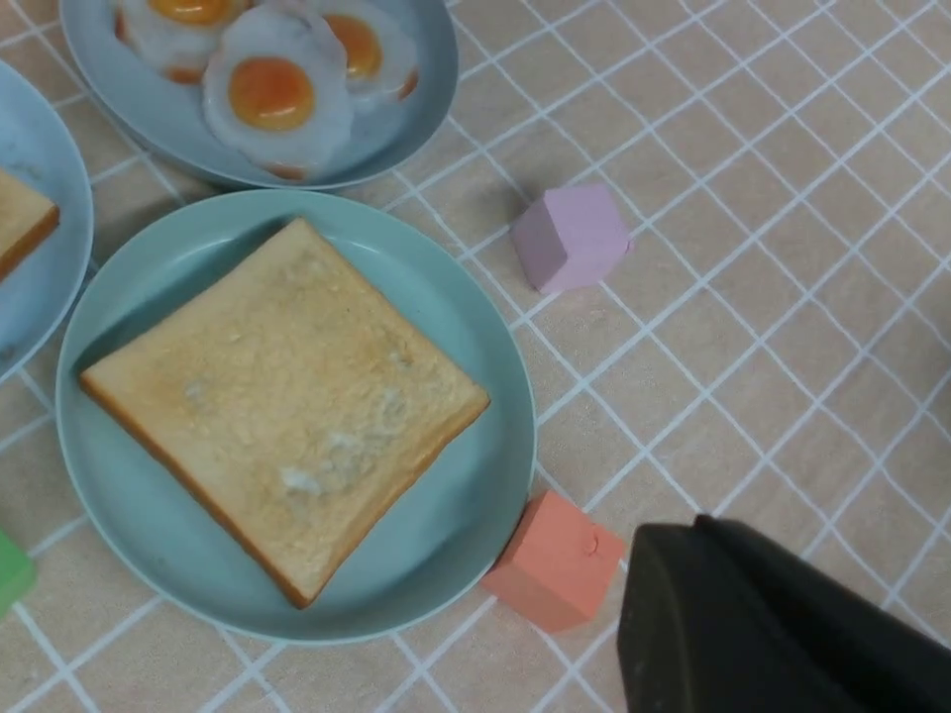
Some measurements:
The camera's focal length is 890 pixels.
Is the salmon block at (555, 575) more than 2.7 in wide, edge to edge? Yes or no? -> No
Estimate depth: the salmon block at (555, 575). Report lengths in inches. A rough figure will do. -> It's roughly 13 in from the lens.
